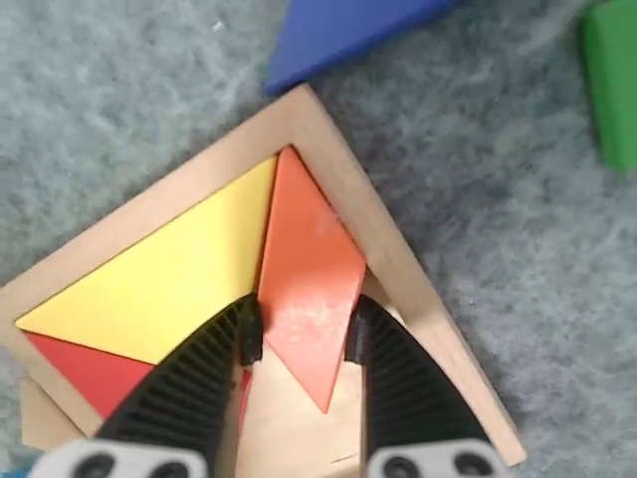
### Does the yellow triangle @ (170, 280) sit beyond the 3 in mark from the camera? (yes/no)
yes

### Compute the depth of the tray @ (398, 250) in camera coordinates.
4.7 in

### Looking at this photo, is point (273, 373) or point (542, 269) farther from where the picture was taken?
point (273, 373)

